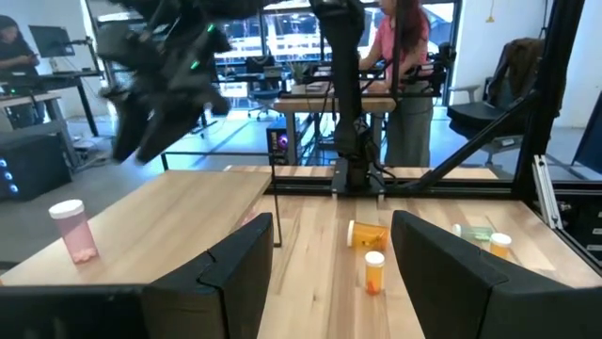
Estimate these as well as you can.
**How far laterally do the gripper fingers have to travel to be aligned with the round white cap at pixel (374,258)? Measure in millimeters.**
Maybe 89 millimeters to the right.

**What distance along the pointing axis separates the jaws from the round white cap at pixel (374,258)? Measure in millimeters.**
The round white cap at pixel (374,258): 268 millimeters.

**Quick check: fingertips to the pink bottle at pixel (68,213), along the approach axis, how far? Measure in millimeters.**
Around 165 millimeters to go.

